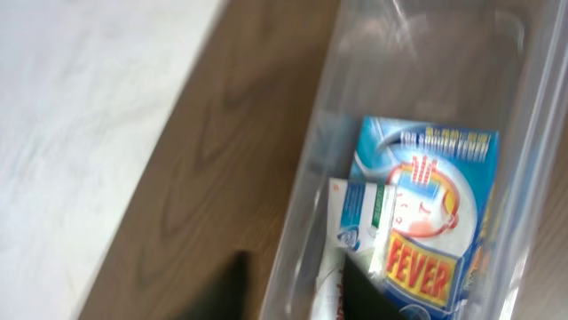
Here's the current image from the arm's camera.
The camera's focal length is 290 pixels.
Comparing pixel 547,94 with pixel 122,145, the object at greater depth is pixel 122,145.
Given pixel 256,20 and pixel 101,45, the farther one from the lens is pixel 256,20.
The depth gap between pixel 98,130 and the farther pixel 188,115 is 60 millimeters.
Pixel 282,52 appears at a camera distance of 360 millimeters.
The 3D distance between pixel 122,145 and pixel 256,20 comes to 252 millimeters.
